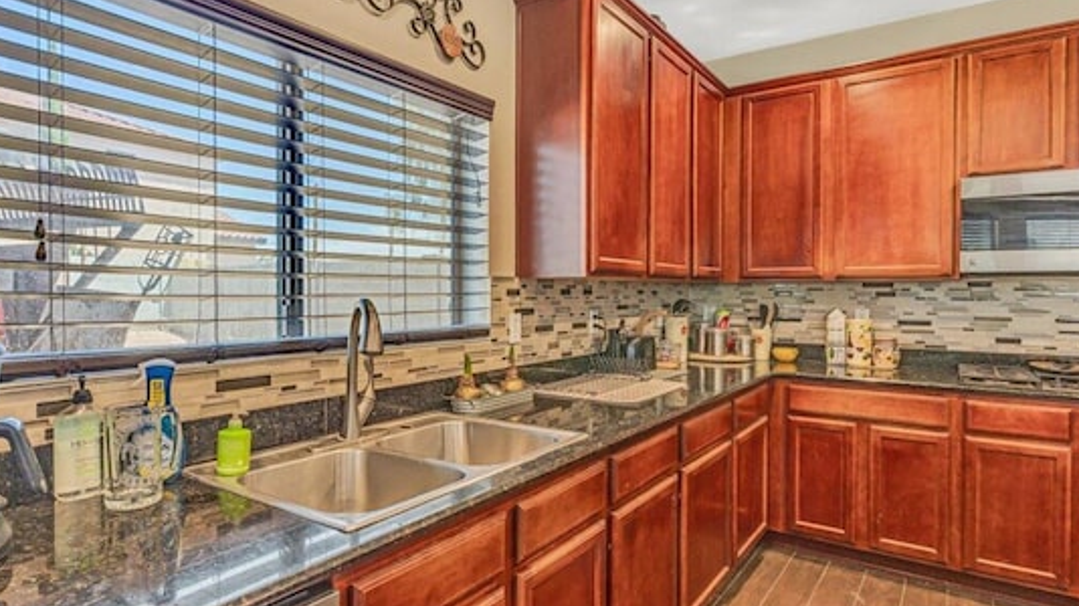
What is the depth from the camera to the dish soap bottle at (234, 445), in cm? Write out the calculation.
Edges: (234, 413), (234, 477)
Real size across the view ≈ 14.0 cm
Size in the image = 477 - 413 = 64 px
Focal length ≈ 630 px
Depth = focal length * real size / size in the image = 630 * 14.0 / 64 = 137.8 cm
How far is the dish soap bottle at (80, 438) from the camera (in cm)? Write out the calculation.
Edges: (78, 377), (78, 500)
Real size across the view ≈ 23.2 cm
Size in the image = 500 - 377 = 123 px
Depth = focal length * real size / size in the image = 630 * 23.2 / 123 = 118.8 cm
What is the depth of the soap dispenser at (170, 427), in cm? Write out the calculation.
Edges: (157, 358), (170, 481)
Real size across the view ≈ 25.8 cm
Size in the image = sqrt((170 - 157)^2 + (481 - 358)^2) = 124 px
Depth = focal length * real size / size in the image = 630 * 25.8 / 124 = 131.1 cm
